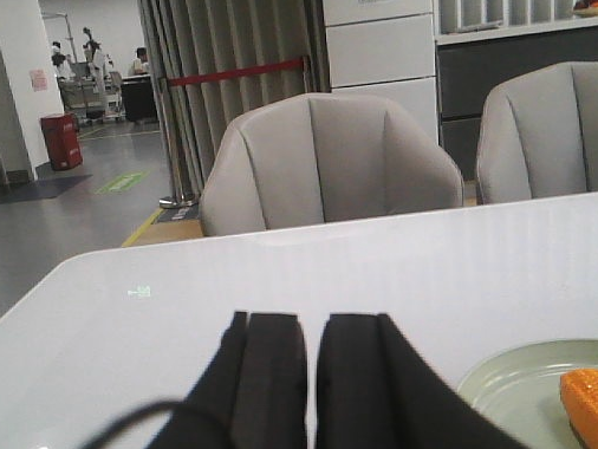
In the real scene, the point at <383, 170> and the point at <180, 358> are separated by 66.1 cm, point to point.
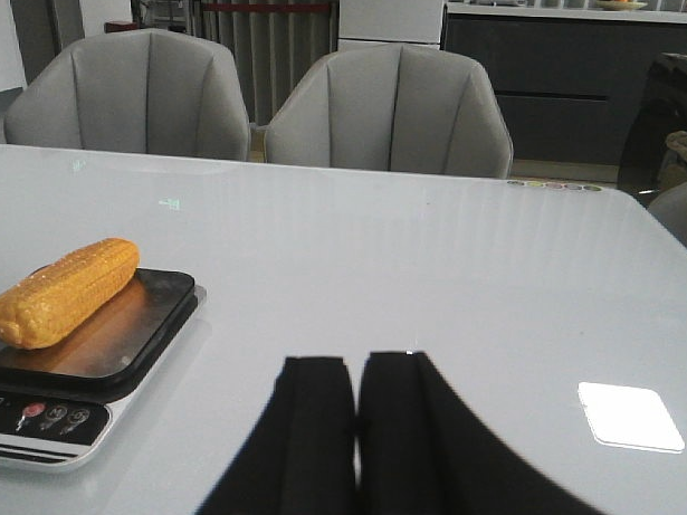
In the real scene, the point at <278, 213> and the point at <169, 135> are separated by 57.5 cm, point to point.
